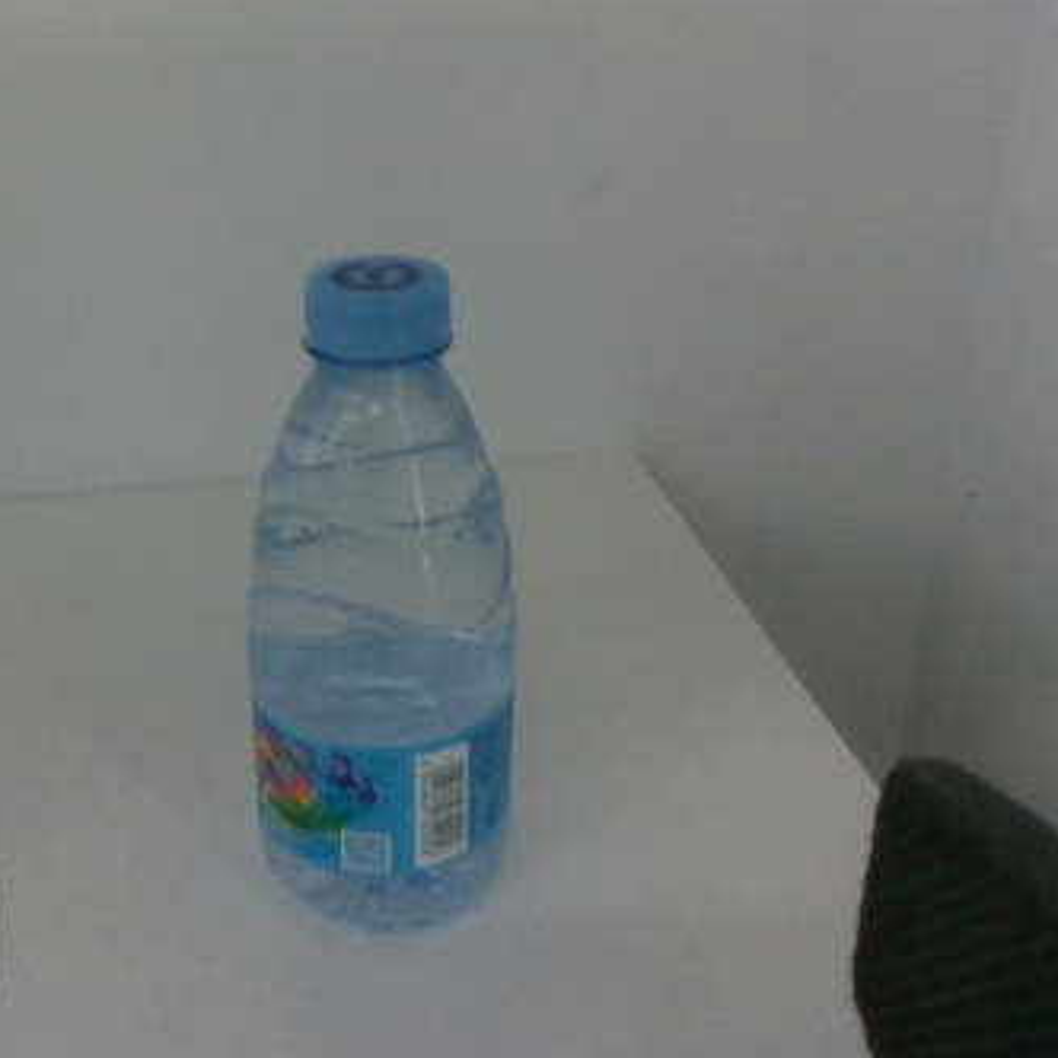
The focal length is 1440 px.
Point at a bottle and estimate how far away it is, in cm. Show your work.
Pixel: (380, 597)
Endpoints: (250, 594), (511, 594)
Size in pixels = 511 - 250 = 261 px
Physical size: about 6.0 cm
Distance from the camera = focal length * physical size / size in pixels = 1440 * 6.0 / 261 = 33.1 cm
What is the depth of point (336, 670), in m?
0.323
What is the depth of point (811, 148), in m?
0.555
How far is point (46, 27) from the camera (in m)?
0.497
